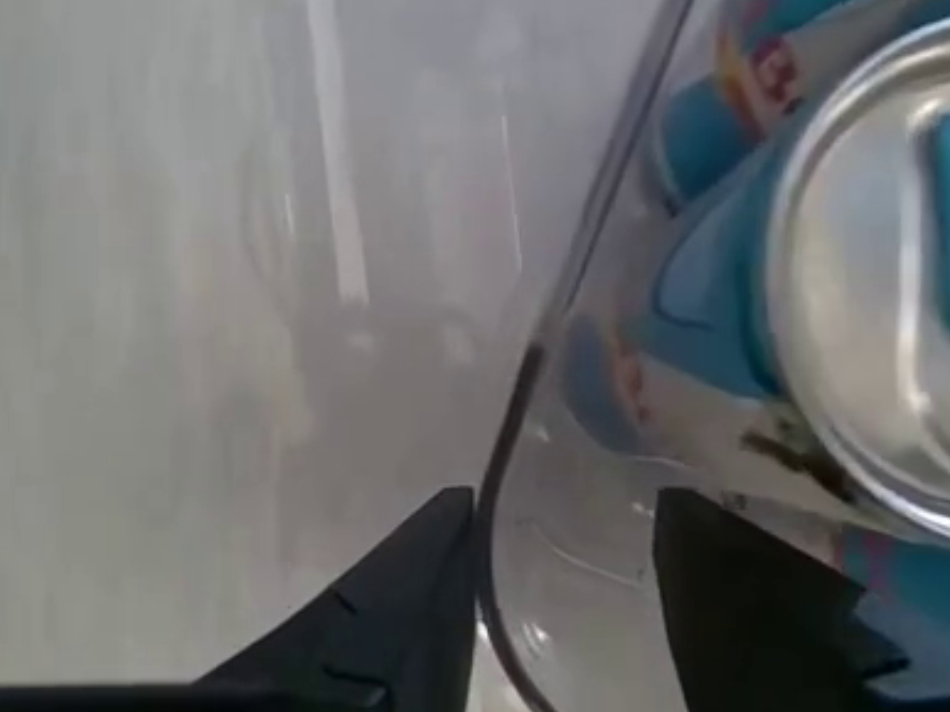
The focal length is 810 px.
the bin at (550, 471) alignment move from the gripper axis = right 0.002 m / down 0.040 m
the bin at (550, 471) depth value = 0.213 m
